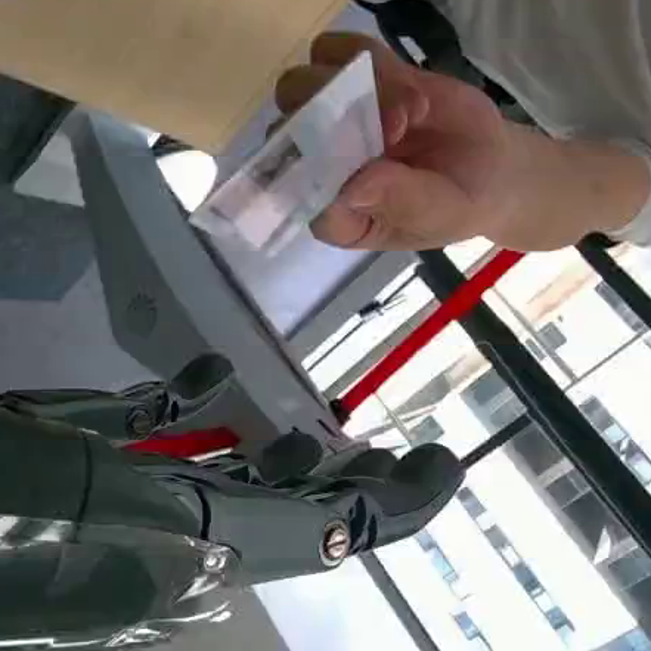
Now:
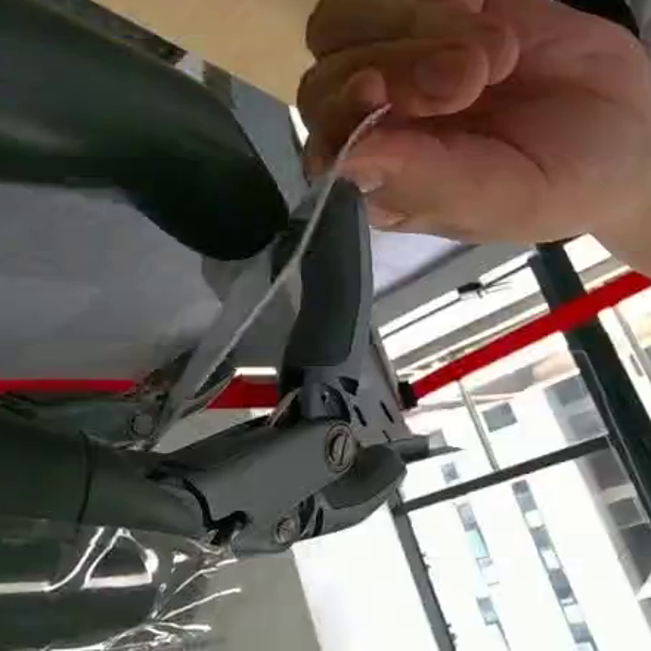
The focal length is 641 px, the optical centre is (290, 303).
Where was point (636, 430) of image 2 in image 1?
[552, 408]
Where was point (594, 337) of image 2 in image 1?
[493, 327]
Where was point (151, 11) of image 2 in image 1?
[40, 69]
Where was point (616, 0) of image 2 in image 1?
[434, 16]
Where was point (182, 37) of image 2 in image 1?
[71, 90]
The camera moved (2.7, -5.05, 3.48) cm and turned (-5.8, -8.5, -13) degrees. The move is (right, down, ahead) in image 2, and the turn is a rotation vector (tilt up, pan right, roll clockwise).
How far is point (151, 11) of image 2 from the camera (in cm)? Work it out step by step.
In image 1: (40, 69)
Lens distortion: small
Corrected for the turn = (40, 69) rotated by (5.8, 8.5, 13) degrees = (200, -37)
Shift in x = 200 - 151 = 49 px
Pixels from centre = 200 - 290 = -90 px
Depth = (focal length * move right - pixels from centre * move ahead) / shift = (641 * 2.7 - (-90) * 3.48) / 49 = (1730.7 - (-313.2)) / 49 = 2043.9 / 49 = 41.7 cm
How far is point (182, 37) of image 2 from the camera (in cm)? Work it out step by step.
In image 1: (71, 90)
Lens distortion: small
Corrected for the turn = (71, 90) rotated by (5.8, 8.5, 13) degrees = (226, -10)
Shift in y = -10 - 37 = -47 px
Pixels from centre = -10 - 303 = -313 px
Depth = (focal length * move down - pixels from centre * move ahead) / shift = (641 * (-5.05) - (-313) * 3.48) / (-47) = (-3237.05 - (-1089.24)) / (-47) = -2147.81 / (-47) = 45.7 cm
